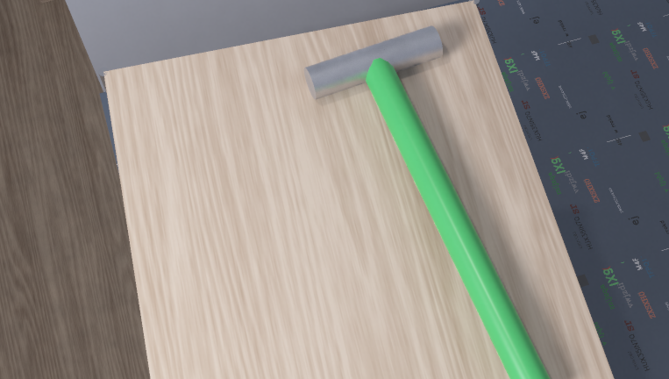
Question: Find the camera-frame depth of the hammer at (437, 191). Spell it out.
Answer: sixty-eight centimetres

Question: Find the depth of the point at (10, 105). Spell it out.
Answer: two hundred thirty-three centimetres

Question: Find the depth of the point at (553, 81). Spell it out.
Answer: one hundred thirty-two centimetres

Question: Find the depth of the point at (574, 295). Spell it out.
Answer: sixty-seven centimetres

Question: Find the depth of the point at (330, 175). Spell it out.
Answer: seventy-one centimetres

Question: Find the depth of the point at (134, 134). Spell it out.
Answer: seventy-two centimetres

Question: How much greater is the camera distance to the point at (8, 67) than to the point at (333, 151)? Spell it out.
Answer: one hundred sixty-seven centimetres

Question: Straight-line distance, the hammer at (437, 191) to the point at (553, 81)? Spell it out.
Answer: seventy centimetres

